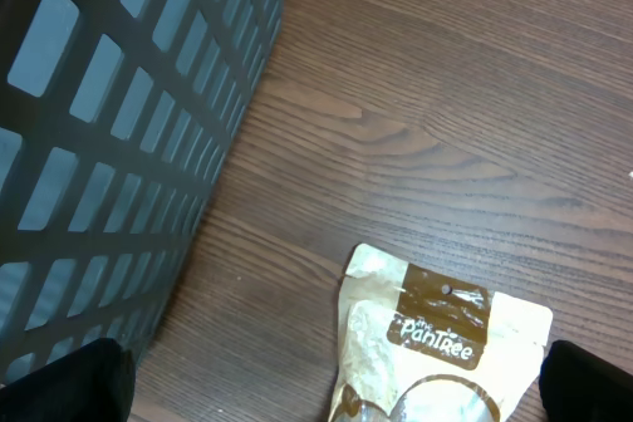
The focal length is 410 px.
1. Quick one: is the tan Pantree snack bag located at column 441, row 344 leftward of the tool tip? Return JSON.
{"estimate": false}
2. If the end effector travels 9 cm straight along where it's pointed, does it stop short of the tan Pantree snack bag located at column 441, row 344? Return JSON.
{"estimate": true}
